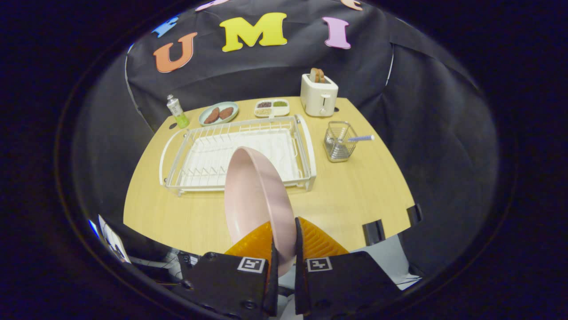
### So how far is the white toaster at (x=318, y=94) from the wooden table at (x=355, y=195)?
16.9 in

### The spot at pixel (x=299, y=242) or the white toaster at (x=318, y=94): which one is farther away from the camera?
the white toaster at (x=318, y=94)

### Let me check the distance from the spot at pixel (x=397, y=210) to the spot at pixel (x=262, y=245).
16.0 in

### Does the pale pink plate at (x=255, y=195) or the blue-and-white striped handle at (x=360, y=138) sit farther from the camera?
the blue-and-white striped handle

### Compared with the wooden table at (x=355, y=195), is the small green bottle at (x=177, y=111) farther from the camera? True or false?
true

